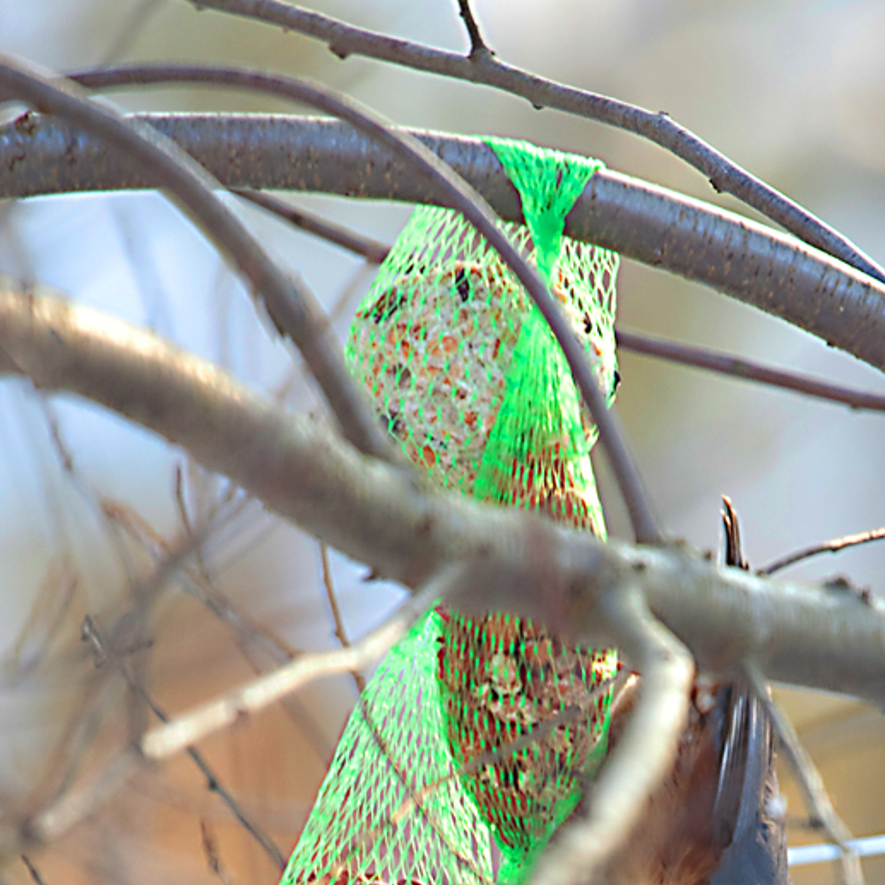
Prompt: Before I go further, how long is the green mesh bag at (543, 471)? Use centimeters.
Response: 16.9 cm

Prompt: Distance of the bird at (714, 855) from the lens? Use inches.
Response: 17.5 in

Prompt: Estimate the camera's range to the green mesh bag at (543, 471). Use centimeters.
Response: 45.2 cm

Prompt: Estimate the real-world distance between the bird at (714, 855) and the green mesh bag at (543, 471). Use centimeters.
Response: 9.7 cm

